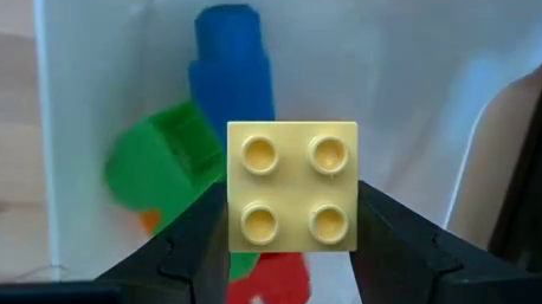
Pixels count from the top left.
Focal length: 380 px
The distance between the lens and the point at (185, 175) is 14.8 cm.
The distance from the camera to the point at (304, 52) is 17.9 cm.
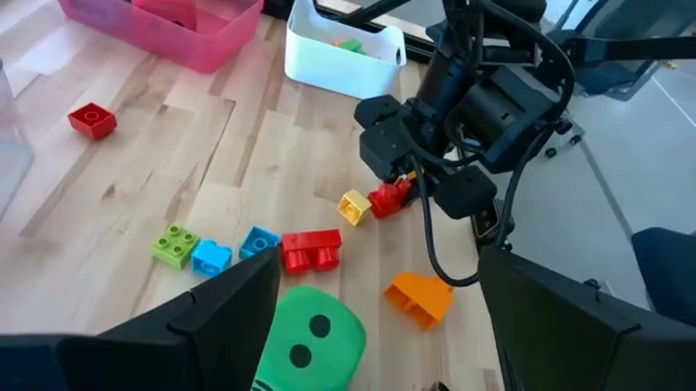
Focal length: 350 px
The distance between the lens and the point at (29, 68) is 43.8 cm.
The distance from the camera to the point at (51, 327) is 28.6 cm.
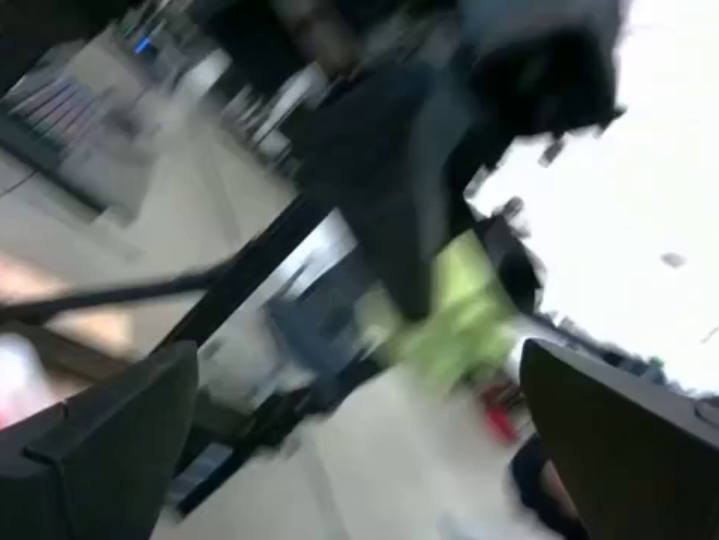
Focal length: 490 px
The distance between the lens and the point at (153, 509) is 8.2 cm.
The distance from the camera to the point at (424, 219) is 14.3 cm.
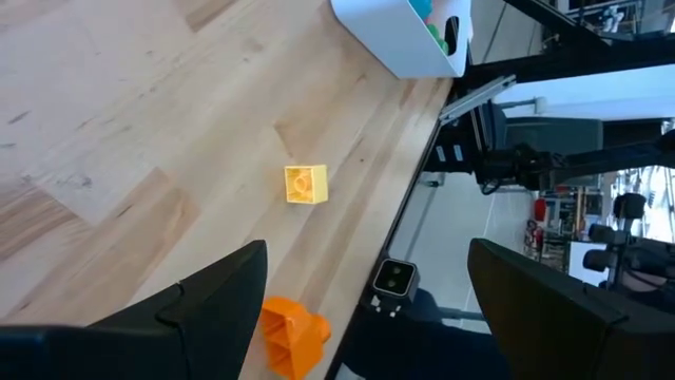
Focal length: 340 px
The distance between the lens and the point at (347, 340) is 38.8 cm.
The distance from the camera to the point at (119, 71) is 19.1 cm.
